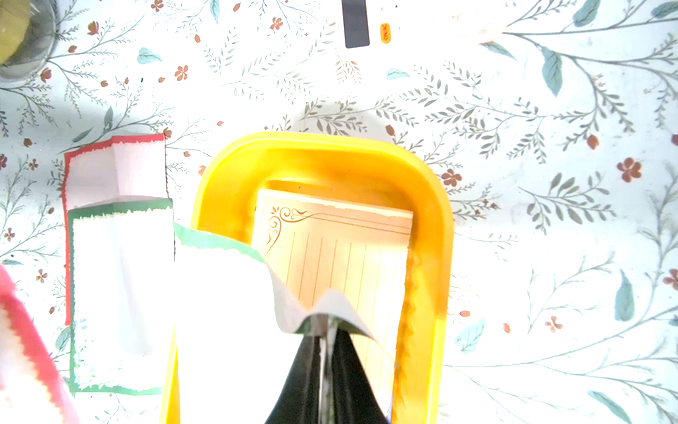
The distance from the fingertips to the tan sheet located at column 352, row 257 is 102 mm.
